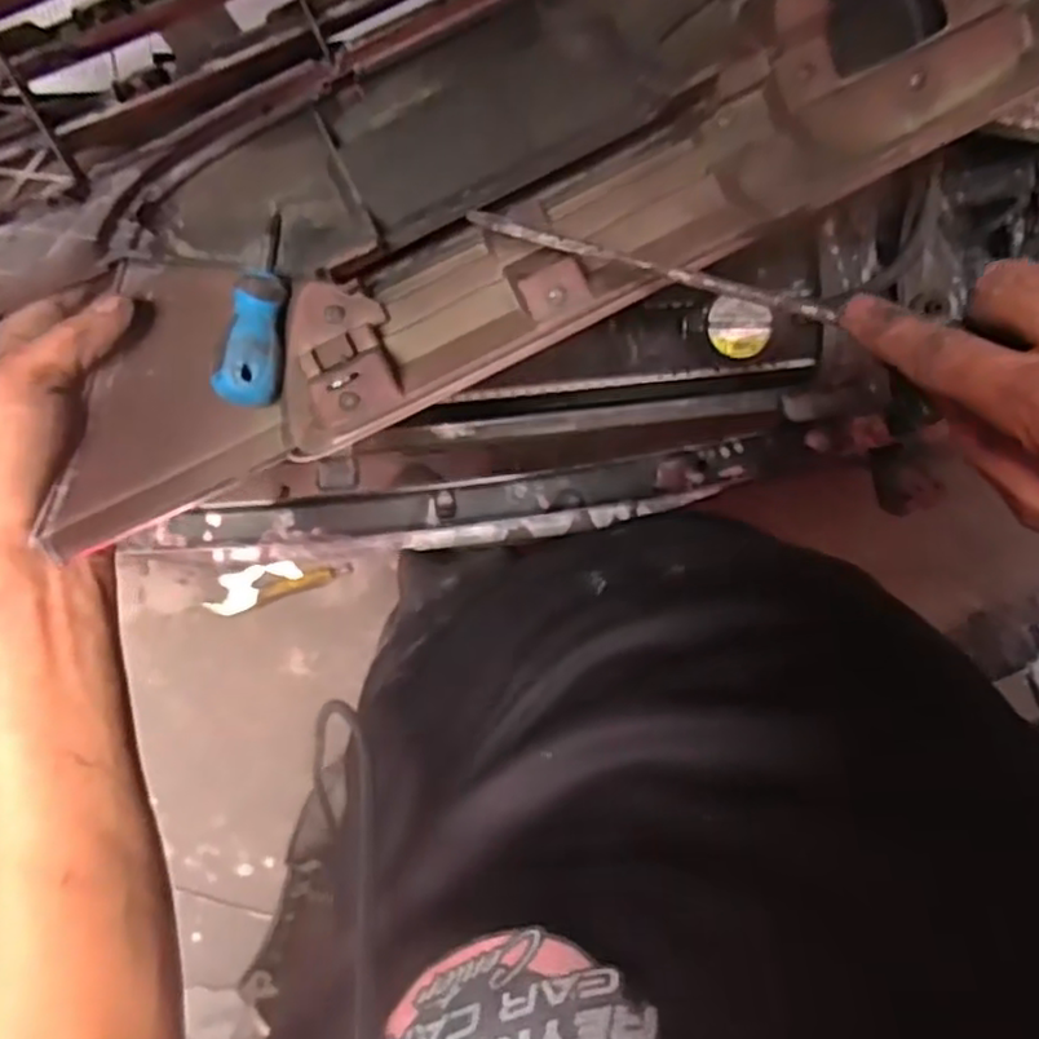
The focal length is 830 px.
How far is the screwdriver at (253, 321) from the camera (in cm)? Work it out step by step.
Edges: (280, 213), (232, 404)
Real size across the line of sight ≈ 9.4 cm
Size in pixels = √((280 − 232)² + (404 − 213)²) = 197 px
Depth = focal length × real size / size in pixels = 830 × 9.4 / 197 = 39.6 cm
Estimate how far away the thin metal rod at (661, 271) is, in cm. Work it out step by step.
Edges: (468, 217), (838, 318)
Real size across the line of sight ≈ 16.0 cm
Size in pixels = √((838 − 468)² + (318 − 217)²) = 384 px
Depth = focal length × real size / size in pixels = 830 × 16.0 / 384 = 34.6 cm
